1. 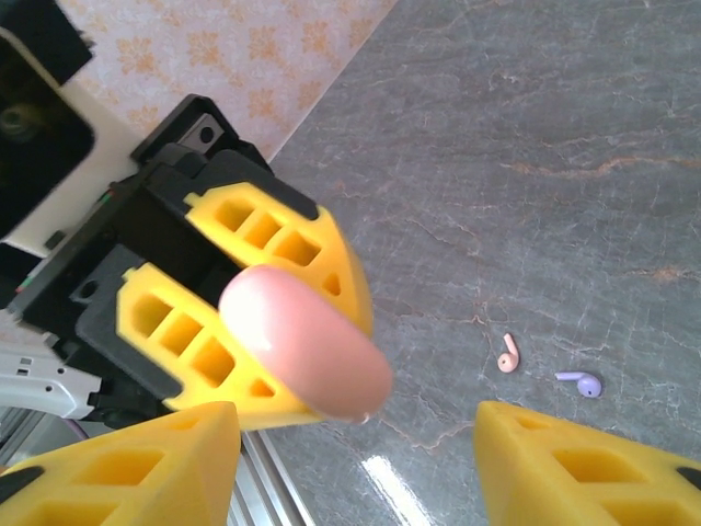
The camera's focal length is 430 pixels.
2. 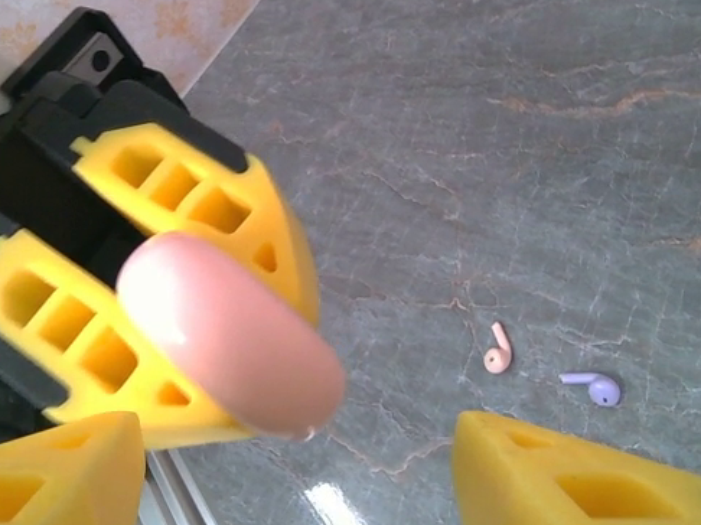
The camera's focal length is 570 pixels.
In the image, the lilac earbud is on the right.
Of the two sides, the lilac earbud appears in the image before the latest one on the right.
